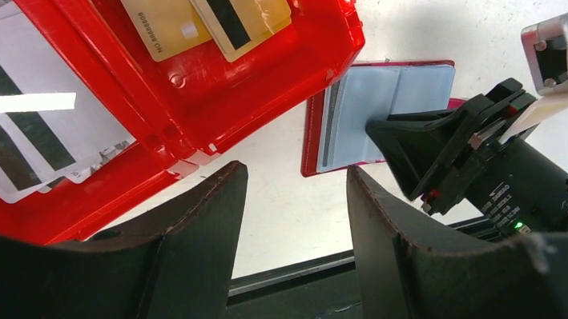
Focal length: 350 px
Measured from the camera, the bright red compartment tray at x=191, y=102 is 9.6 inches away.
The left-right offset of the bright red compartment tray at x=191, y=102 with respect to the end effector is 3.0 inches to the left.
